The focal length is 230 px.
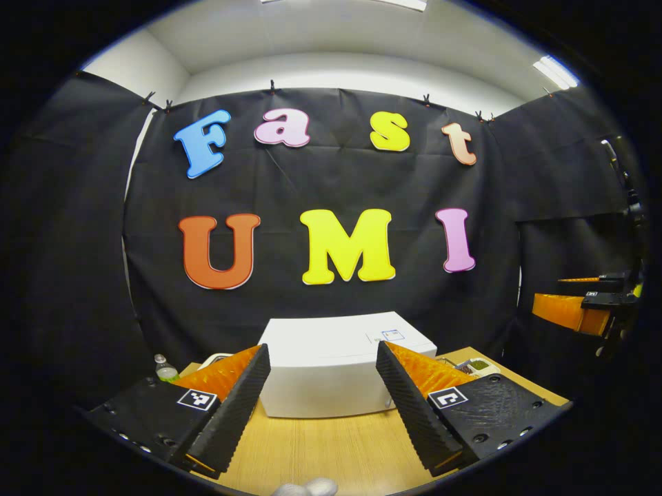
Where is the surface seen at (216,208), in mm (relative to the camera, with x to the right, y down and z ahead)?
(-395, -156, 676)

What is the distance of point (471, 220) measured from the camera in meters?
0.799

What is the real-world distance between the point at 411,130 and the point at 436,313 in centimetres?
89.4

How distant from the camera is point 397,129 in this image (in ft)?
2.599

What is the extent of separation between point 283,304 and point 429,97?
132.0 centimetres

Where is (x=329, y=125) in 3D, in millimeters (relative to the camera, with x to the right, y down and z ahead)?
(-6, -556, 752)

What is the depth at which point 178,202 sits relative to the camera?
0.636 m

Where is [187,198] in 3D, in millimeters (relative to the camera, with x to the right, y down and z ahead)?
(-511, -201, 646)

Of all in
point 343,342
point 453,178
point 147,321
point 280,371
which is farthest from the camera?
point 453,178

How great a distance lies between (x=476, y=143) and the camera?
836 millimetres

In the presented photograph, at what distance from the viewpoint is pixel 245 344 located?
66.9 cm

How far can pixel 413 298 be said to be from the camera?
0.768 m

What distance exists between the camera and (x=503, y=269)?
80.3 centimetres

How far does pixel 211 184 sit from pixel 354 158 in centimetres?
53.9

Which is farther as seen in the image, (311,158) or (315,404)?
(311,158)

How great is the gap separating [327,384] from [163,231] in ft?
2.417

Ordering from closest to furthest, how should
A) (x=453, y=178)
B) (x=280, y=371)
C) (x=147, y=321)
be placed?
(x=280, y=371) → (x=147, y=321) → (x=453, y=178)

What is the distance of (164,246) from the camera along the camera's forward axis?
61.2 cm

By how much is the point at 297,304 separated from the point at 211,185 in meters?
0.569

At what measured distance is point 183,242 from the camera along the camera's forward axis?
2.095 ft

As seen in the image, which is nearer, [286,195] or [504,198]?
[286,195]

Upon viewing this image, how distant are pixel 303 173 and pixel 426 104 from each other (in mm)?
790

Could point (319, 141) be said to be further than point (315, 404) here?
Yes
